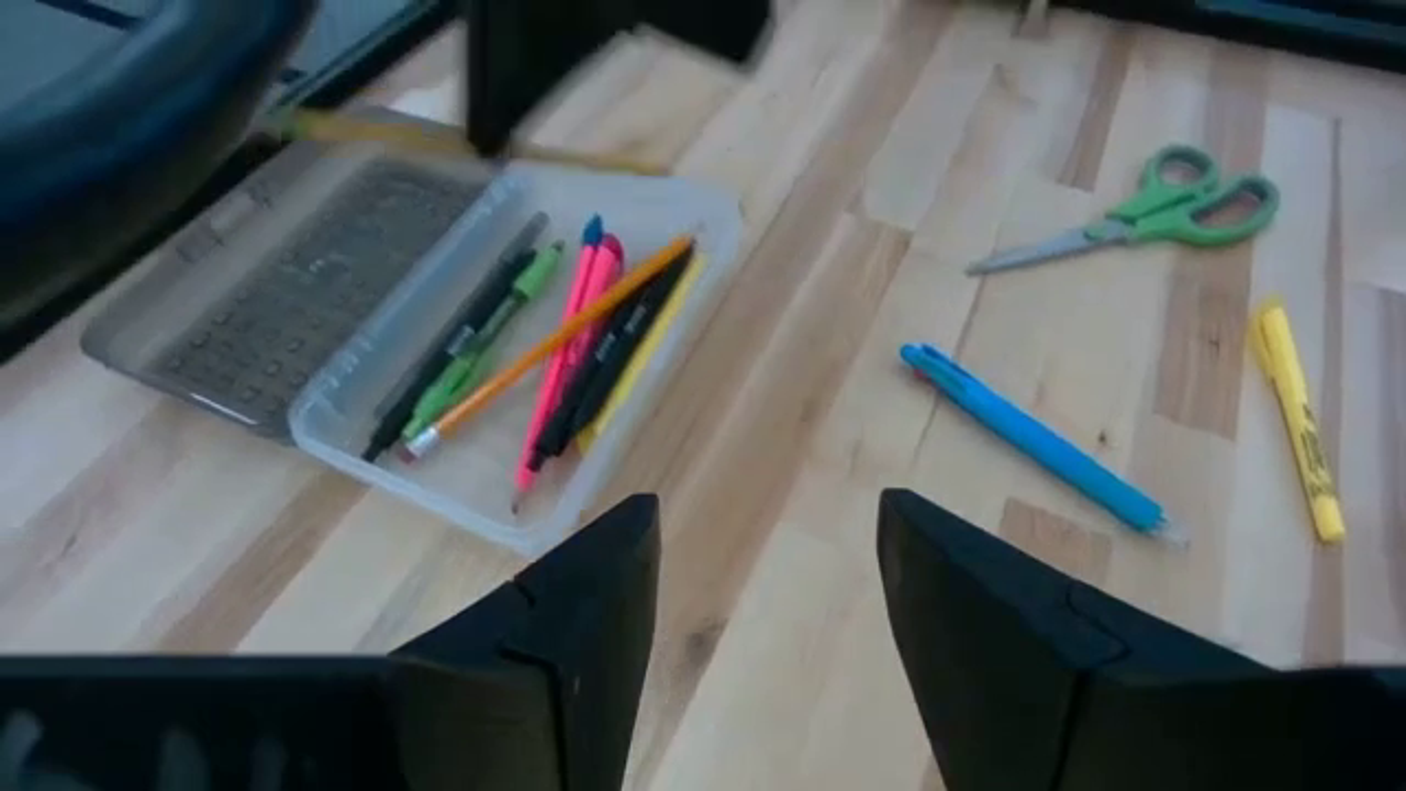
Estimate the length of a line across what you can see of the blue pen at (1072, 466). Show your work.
True size ≈ 14.7 cm
Opposite edges: (904, 348), (1181, 542)
Apparent size = √((1181 − 904)² + (542 − 348)²) = 338 px
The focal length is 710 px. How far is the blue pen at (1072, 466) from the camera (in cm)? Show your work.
Depth = focal length × true size ÷ apparent size = 710 × 14.7 ÷ 338 = 30.9 cm
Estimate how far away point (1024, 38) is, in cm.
53.5
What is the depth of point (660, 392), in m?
0.355
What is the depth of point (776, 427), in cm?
34.2
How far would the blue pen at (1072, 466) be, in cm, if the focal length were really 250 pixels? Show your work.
Depth = focal length × true size ÷ apparent size = 250 × 14.7 ÷ 338 = 10.9 cm
